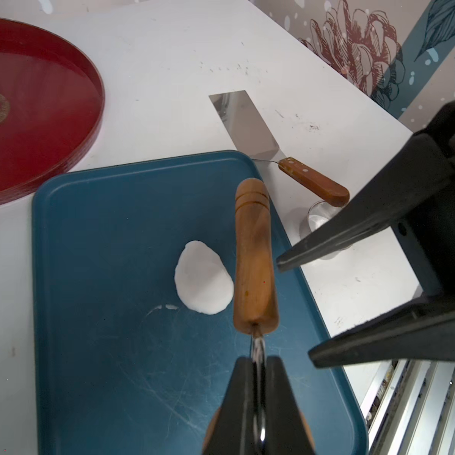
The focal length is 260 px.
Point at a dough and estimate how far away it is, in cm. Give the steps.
Location: (204, 281)
Endpoints: (183, 249), (218, 312)
Size in the image = √((218 - 183)² + (312 - 249)²) = 72 px
Actual size ≈ 7.6 cm
Distance from the camera = focal length · actual size / size in the image = 260 · 7.6 / 72 = 27.4 cm
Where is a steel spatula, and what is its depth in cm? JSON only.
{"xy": [247, 125], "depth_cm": 43.1}
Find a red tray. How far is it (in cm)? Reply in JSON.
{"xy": [94, 118], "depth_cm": 35.8}
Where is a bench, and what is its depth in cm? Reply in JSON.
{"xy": [160, 59], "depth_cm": 45.2}
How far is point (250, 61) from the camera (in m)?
0.514
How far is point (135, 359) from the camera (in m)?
0.244
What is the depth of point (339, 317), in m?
0.317
